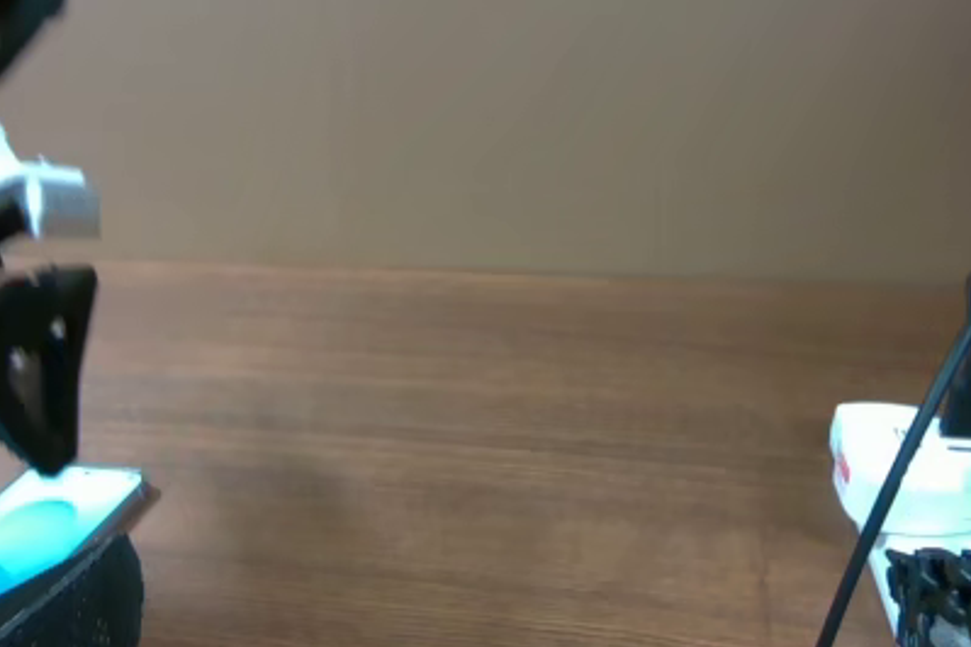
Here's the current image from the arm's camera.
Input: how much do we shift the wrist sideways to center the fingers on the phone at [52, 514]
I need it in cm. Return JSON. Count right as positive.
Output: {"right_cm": -22.7}
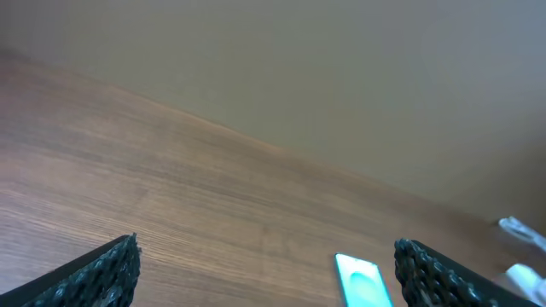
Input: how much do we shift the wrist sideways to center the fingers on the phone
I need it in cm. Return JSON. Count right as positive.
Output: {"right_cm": 11.8}
